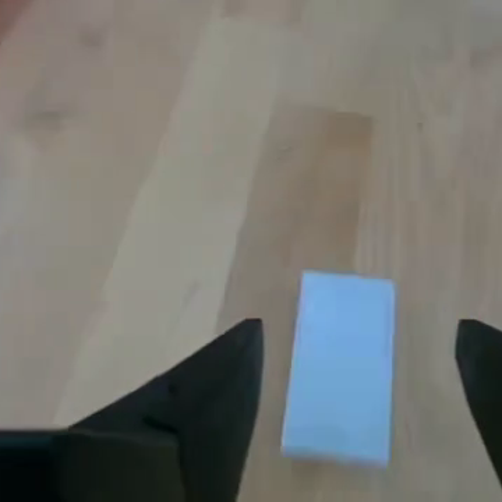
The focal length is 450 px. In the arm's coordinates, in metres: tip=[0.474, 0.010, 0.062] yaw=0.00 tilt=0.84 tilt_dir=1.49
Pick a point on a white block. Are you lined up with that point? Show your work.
White block: at (342, 366)
Where the gripper would land if lowered straight down: (338, 374)
Gap right in the image: about 0.001 m
Gap up in the image: about 0.003 m
Image right, in the arm's axes = (cos(yaw), sin(yaw)) = (cos(0.00), sin(0.00)) = (1.000, 0.000)
Image up, in the arm's axes = (-sin(yaw), cos(yaw)) = (0.000, 1.000)
Move = gap right * image right + gap up * image up = 0.001 * (1.000, 0.000) + 0.003 * (0.000, 1.000) = (0.001, 0.003) m
New position = tip + move = (0.474, 0.010) + (0.001, 0.003) = (0.475, 0.013) m
Length of the move = sqrt(0.001^2 + 0.003^2) = 0.003 m
Lined up (within 0.02 m)? 0.003 < 0.02, so yes
